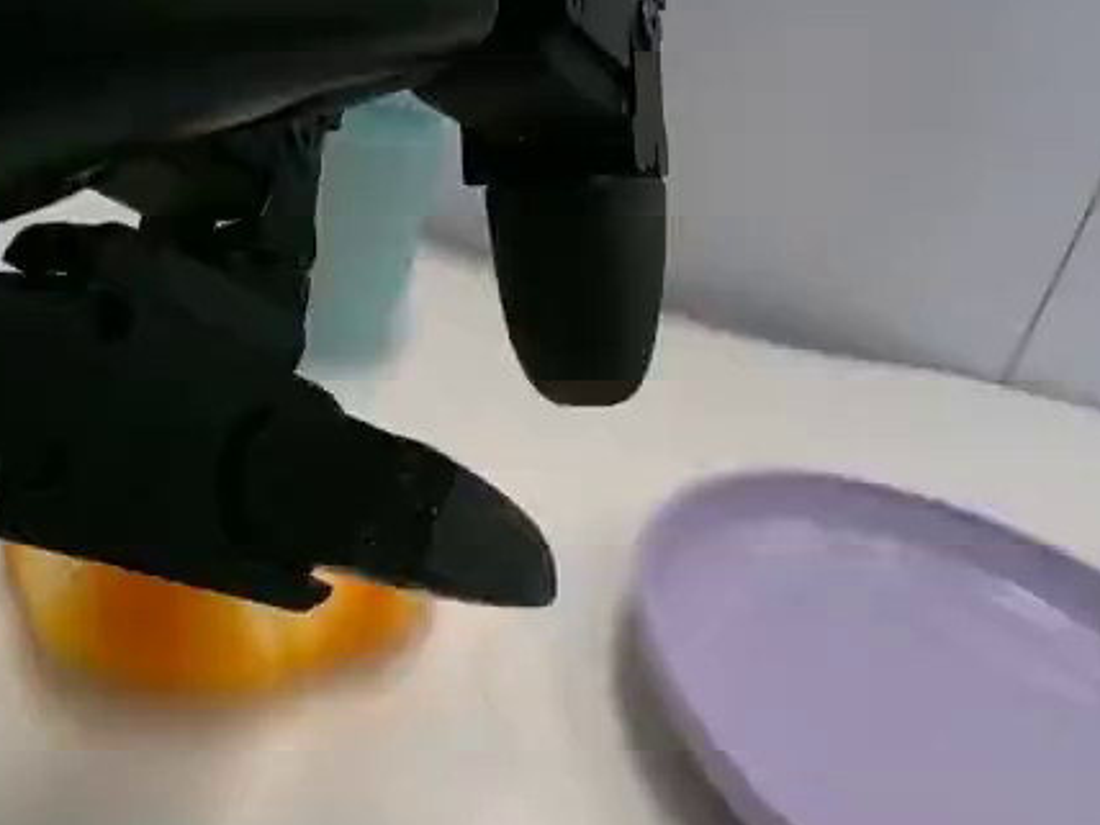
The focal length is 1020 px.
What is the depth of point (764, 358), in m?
0.463
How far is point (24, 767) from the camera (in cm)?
18.2
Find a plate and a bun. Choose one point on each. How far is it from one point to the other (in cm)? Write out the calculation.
Plate: pixel (962, 713), depth: about 26.9 cm
Bun: pixel (204, 630), depth: about 21.3 cm
Gap across the image: about 19.0 cm
Depth gap = 26.9 - 21.3 = 5.6 cm
Distance = sqrt(gap across the image^2 + depth gap^2) = sqrt(19.0^2 + 5.6^2) = 19.8 cm
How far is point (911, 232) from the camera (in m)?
0.544
